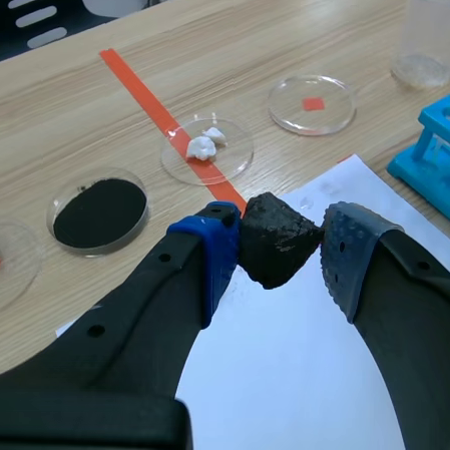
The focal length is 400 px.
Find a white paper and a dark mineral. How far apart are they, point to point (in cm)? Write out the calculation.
White paper: pixel (281, 375), depth ≈ 26.8 cm
Dark mineral: pixel (279, 239), depth ≈ 13.8 cm
Gap across the image ≈ 10.1 cm
Depth gap = 26.8 − 13.8 = 13.0 cm
Distance = √(gap across the image² + depth gap²) = √(10.1² + 13.0²) = 16.5 cm
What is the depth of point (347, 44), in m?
0.489
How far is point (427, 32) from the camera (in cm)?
38.7
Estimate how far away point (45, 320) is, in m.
0.297
